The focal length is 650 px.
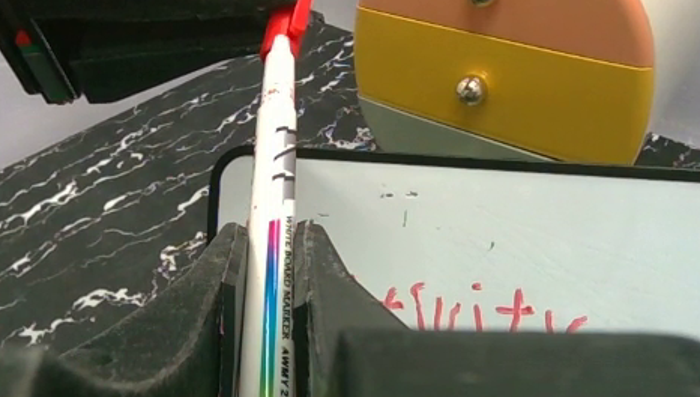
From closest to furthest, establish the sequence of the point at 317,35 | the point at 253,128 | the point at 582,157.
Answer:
the point at 582,157 < the point at 253,128 < the point at 317,35

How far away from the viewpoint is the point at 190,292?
0.10 meters

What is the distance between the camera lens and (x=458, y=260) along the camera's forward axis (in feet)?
1.00

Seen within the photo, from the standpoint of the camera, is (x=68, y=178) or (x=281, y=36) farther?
(x=68, y=178)

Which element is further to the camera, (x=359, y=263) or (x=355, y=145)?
(x=355, y=145)

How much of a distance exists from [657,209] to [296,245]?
209 millimetres

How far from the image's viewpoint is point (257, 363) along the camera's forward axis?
0.11 m

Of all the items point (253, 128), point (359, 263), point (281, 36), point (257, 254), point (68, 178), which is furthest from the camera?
point (253, 128)

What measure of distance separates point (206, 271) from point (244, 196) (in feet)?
0.73

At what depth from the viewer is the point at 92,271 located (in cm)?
53.5

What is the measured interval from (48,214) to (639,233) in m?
0.51

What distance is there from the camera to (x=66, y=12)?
0.601 ft

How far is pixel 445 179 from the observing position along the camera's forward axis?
0.997ft

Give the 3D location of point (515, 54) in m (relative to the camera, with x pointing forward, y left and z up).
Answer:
(0.442, -0.111, 0.097)

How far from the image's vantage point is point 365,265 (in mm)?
315

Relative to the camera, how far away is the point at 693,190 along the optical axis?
282mm

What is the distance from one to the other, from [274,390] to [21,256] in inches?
20.65

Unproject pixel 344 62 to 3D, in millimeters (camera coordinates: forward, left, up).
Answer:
(812, 8, 171)

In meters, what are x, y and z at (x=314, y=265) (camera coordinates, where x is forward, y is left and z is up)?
(0.114, 0.006, -0.012)

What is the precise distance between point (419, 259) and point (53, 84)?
177mm

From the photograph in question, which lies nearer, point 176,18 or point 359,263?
point 176,18

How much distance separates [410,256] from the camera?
1.016 feet

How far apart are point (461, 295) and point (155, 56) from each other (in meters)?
0.18
